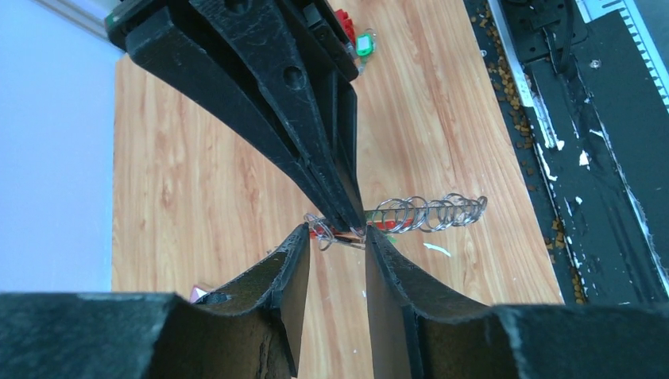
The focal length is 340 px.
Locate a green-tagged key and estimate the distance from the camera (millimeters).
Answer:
(364,44), 485 millimeters

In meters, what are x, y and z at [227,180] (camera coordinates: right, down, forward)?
(-0.174, -0.014, 0.564)

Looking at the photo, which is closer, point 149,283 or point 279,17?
point 279,17

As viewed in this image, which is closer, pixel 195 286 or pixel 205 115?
pixel 195 286

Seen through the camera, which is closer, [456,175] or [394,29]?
[456,175]

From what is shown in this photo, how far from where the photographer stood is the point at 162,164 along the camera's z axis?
2.104ft

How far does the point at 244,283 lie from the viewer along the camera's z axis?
86 mm

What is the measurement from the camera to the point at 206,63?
0.125 m

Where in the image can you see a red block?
(342, 22)

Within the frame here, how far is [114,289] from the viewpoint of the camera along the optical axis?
633 mm

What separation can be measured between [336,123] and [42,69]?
2.438ft

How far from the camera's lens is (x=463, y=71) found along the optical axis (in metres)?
0.429

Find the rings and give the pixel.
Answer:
[431,213]

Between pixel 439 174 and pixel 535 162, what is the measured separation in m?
0.105

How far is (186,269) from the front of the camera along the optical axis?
566mm

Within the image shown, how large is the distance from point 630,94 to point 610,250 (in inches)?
6.39

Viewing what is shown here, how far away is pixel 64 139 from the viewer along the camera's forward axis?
2.111 ft

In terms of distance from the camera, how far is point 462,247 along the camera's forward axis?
0.390m

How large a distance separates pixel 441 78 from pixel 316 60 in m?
0.325

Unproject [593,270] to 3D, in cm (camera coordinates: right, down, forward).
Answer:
(25.8, 8.1, 33.3)
